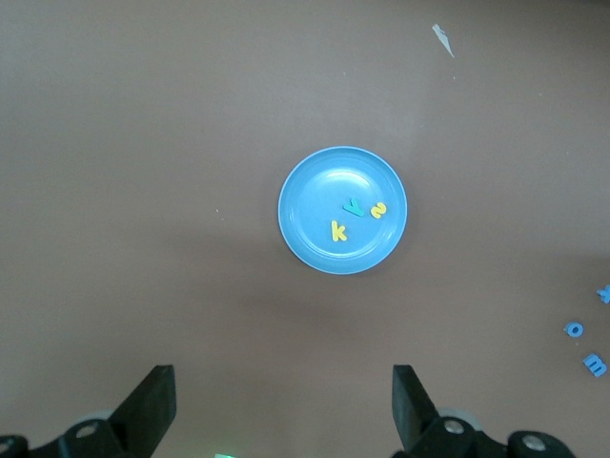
Query: How far into the scene is the spot at column 478, row 418, counting from the camera? Measure in inches.
Result: 25.6 inches.
Query: What distance is the spot at column 439, row 98 from the camera at? Measure in inches.
Result: 22.1 inches.
Query: how far away is the spot at column 320, row 402 from the camera in this shot
Measure in inches.
Result: 25.4 inches.
Query: camera to the spot at column 225, row 416 distance pls
Measure in inches.
Result: 25.7 inches.
Query: How far back from the lens is the spot at column 237, row 278? Measure in inches.
Result: 24.0 inches.
Query: What's the depth to the spot at column 143, row 365? Measure in inches.
Result: 25.1 inches.
Query: Looking at this photo, what's the depth of the spot at column 459, row 239? Measure in inches.
Result: 23.5 inches.
